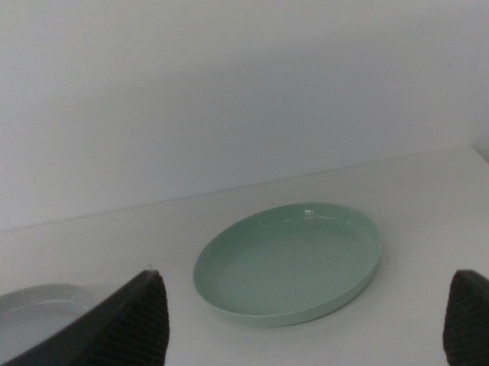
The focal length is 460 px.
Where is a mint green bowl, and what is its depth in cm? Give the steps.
Position in the image: (287, 264)
Edge pixels: (194, 283), (381, 246)
Apparent size = sqrt((381 - 194)^2 + (283 - 246)^2) = 191 px
Actual size: about 18.0 cm
Depth = focal length * actual size / apparent size = 460 * 18.0 / 191 = 43.4 cm
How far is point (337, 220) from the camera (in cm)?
49.9
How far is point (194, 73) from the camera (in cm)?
58.8
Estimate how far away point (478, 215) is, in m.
0.471
